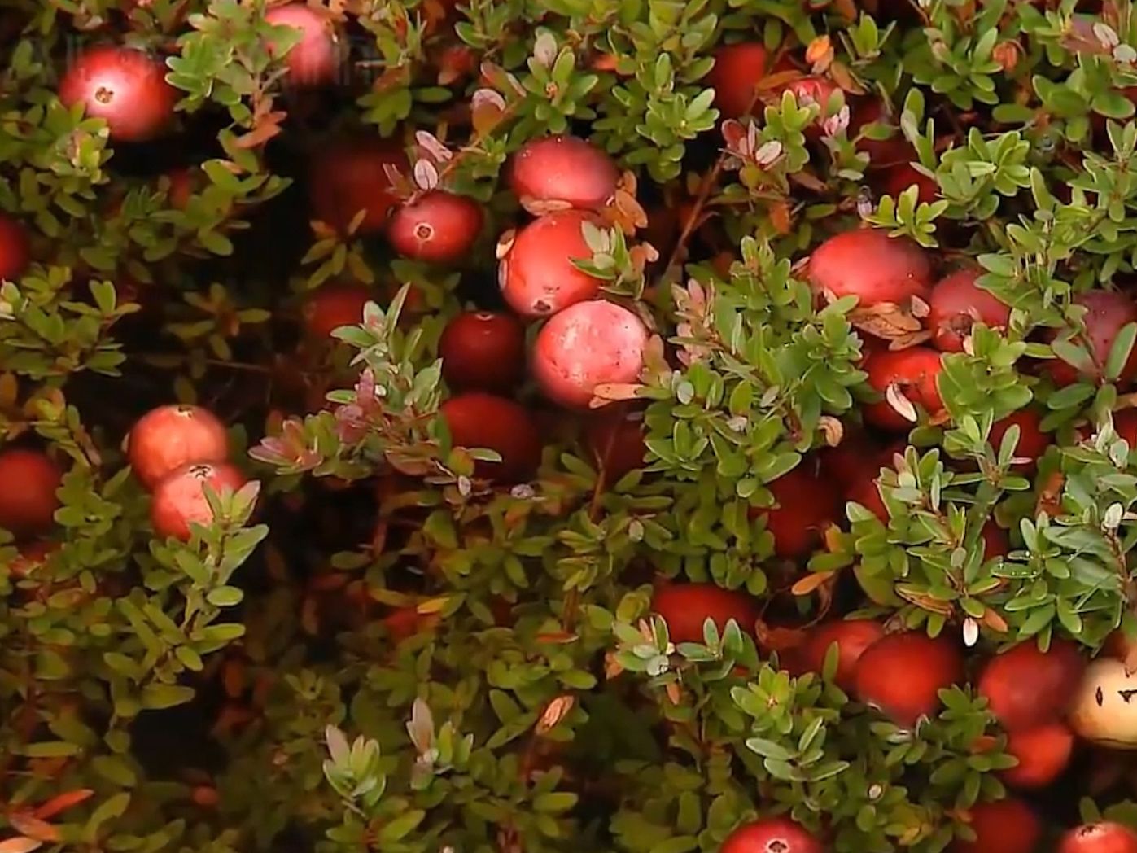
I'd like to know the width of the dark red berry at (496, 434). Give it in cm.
1.6 cm
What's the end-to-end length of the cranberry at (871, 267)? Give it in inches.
0.7 in
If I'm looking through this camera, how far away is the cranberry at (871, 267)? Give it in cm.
32.0 cm
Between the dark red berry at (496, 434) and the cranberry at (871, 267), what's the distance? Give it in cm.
6.0 cm
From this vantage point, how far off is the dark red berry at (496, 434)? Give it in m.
0.329 m
